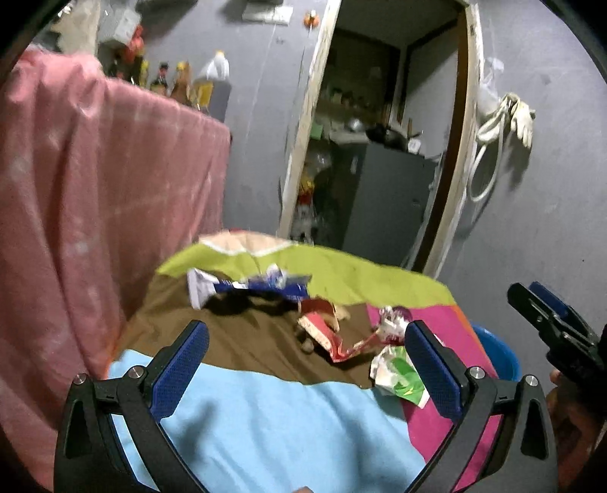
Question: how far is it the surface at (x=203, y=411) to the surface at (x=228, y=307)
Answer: approximately 5.3 inches

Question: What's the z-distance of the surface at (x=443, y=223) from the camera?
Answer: approximately 36.2 inches

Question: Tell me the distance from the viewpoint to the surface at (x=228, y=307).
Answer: approximately 9.9 inches

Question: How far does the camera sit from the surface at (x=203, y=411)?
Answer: approximately 5.0 inches

